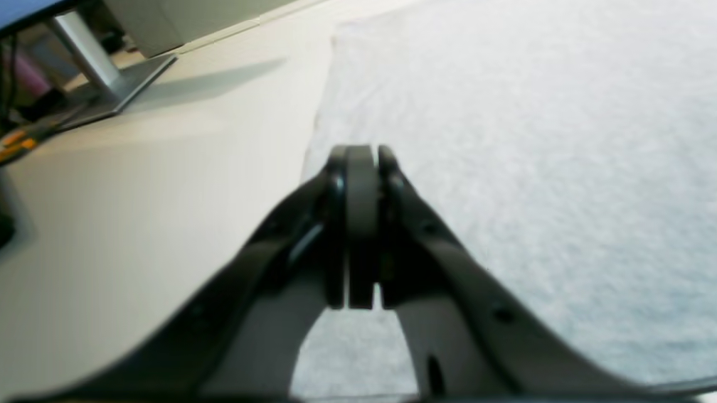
The T-shirt seen at (570,107) has a depth from the camera of twenty-seven centimetres.
From the lens, the silver stand seen at (109,82) is about sixty-eight centimetres away.
The z-distance from the camera to the spot at (184,230) is thirty-four centimetres.
